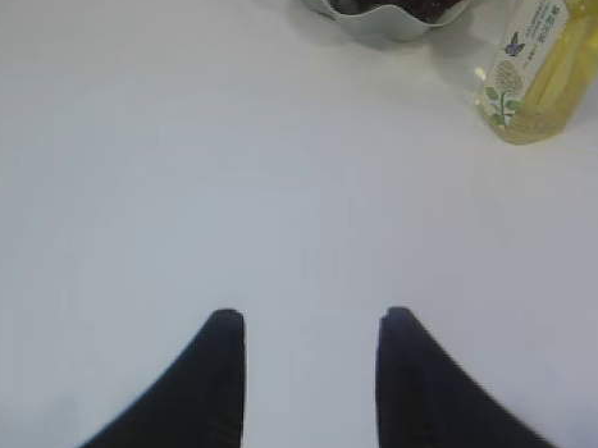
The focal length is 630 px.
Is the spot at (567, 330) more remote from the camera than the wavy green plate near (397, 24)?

No

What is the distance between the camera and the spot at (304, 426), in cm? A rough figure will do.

Roughly 35 cm from the viewpoint.

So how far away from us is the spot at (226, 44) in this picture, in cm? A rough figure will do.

Approximately 53 cm.

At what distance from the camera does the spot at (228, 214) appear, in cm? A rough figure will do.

It's roughly 42 cm from the lens.

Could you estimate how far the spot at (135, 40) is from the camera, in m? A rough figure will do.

Approximately 0.52 m.

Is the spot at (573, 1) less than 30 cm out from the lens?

No

